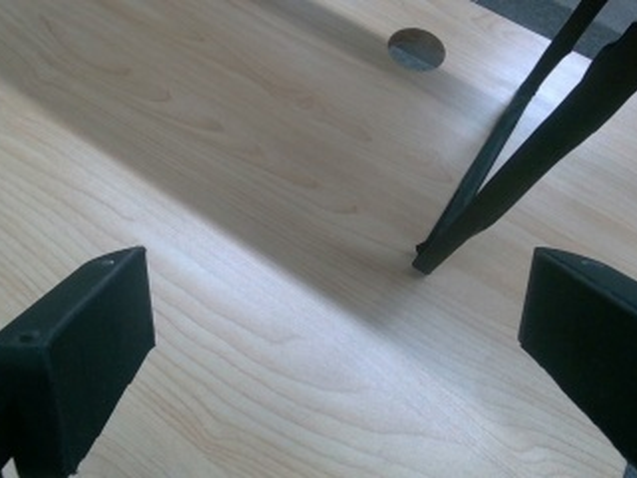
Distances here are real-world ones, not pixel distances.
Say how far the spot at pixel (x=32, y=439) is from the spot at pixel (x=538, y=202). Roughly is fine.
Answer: 34 cm.
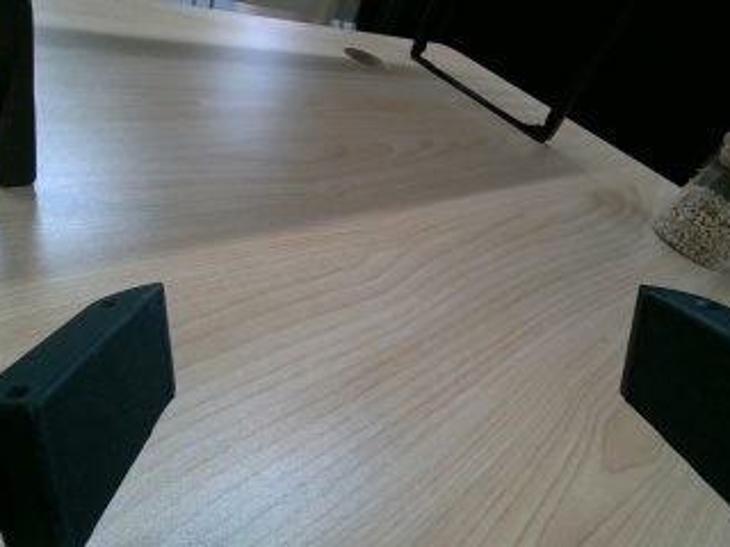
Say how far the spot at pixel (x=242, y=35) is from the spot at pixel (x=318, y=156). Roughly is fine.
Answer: 28 cm.
